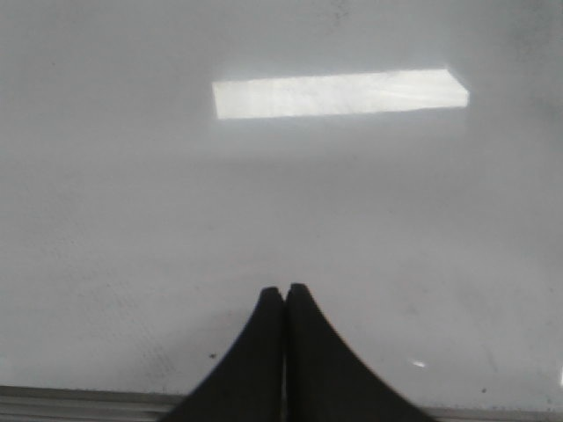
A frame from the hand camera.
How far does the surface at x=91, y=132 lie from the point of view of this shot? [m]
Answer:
Close to 0.158 m.
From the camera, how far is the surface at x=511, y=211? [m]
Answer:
The depth is 0.145 m.
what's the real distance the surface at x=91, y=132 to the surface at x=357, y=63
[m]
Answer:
About 0.100 m, straight-line.
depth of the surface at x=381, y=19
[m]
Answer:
About 0.158 m from the camera.
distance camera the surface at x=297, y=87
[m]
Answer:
The surface at x=297, y=87 sits about 0.156 m away.
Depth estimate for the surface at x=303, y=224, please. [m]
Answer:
That's 0.148 m.
